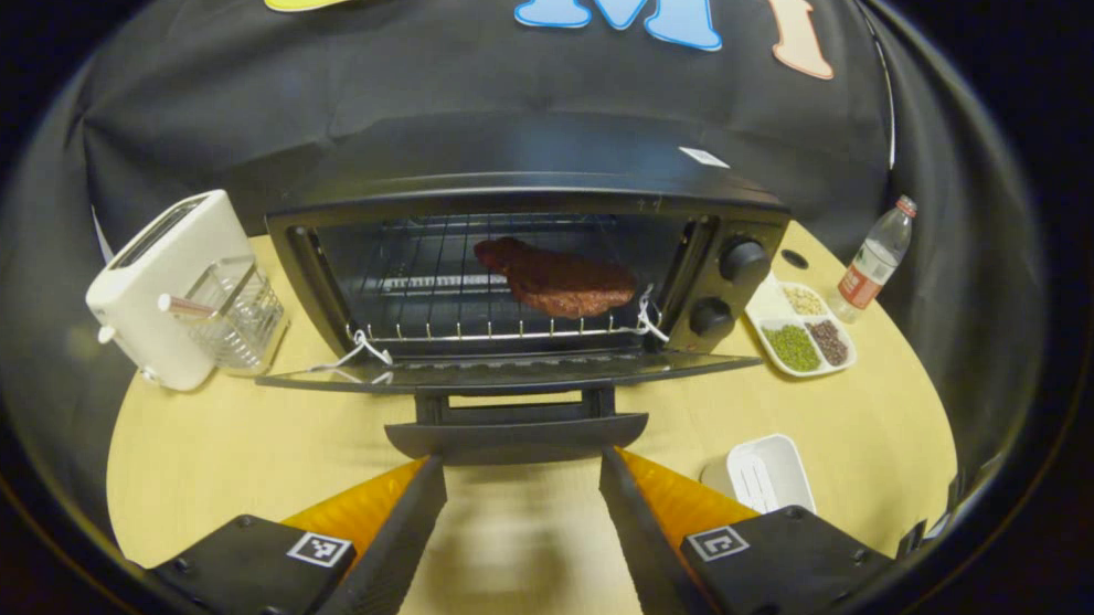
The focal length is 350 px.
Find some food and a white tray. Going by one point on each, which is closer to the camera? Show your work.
Food: at (564, 284), depth ≈ 24.7 cm
White tray: at (771, 311), depth ≈ 32.0 cm
Comparison: 24.7 < 32.0
Closer to the camera: food
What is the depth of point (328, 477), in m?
0.208
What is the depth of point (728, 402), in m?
0.254
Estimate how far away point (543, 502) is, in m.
0.200
